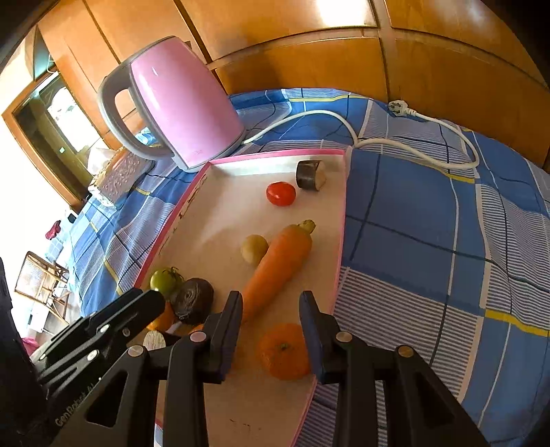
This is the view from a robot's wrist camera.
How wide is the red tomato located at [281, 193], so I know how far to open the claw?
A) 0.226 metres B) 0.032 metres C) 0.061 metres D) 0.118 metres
B

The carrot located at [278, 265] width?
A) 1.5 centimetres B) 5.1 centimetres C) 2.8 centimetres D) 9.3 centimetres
C

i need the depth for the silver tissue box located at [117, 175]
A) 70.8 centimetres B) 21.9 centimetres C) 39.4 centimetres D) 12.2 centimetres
C

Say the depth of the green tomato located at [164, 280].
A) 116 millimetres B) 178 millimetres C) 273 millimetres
B

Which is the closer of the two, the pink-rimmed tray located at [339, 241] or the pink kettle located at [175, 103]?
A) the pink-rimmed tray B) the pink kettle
A

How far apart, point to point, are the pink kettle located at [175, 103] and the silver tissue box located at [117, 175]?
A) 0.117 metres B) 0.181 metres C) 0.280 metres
C

